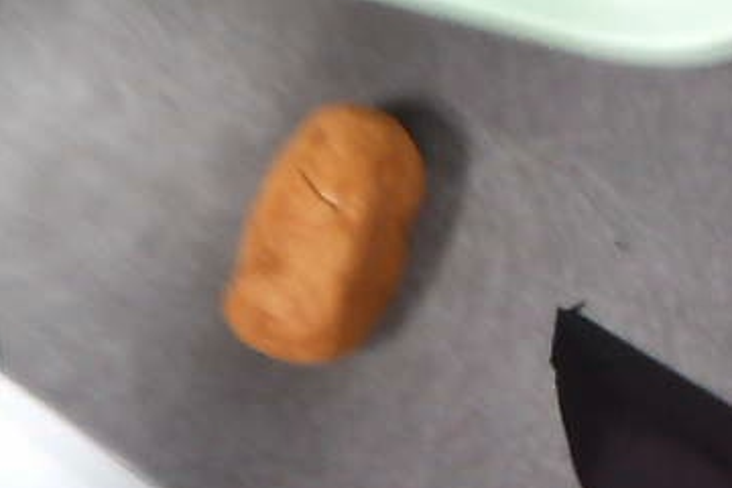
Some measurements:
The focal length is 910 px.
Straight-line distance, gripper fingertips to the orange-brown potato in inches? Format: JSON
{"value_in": 7.1}

